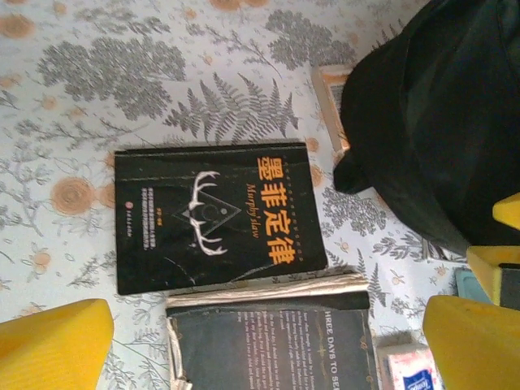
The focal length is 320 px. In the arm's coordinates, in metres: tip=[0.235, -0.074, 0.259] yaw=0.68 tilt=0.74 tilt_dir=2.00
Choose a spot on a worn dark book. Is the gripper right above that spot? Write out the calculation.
Worn dark book: pixel (275, 341)
Where the gripper would land: (216, 288)
Offset right in the image ≈ 0.060 m
Offset up in the image ≈ -0.052 m
Image right, in the arm's axes = (cos(yaw), sin(yaw)) = (cos(0.68), sin(0.68)) = (0.778, 0.629)
Image up, in the arm's axes = (-sin(yaw), cos(yaw)) = (-0.629, 0.778)
Move = offset right × image right + offset up × image up = 0.060 × (0.778, 0.629) + (-0.052) × (-0.629, 0.778) = (0.079, -0.003) m
Target = tip + move = (0.235, -0.074) + (0.079, -0.003) = (0.314, -0.077) m
Length of the move = √(0.079² + (-0.003)²) = 0.079 m
Lined up (within 0.02 m)? 0.079 ≥ 0.02, so no
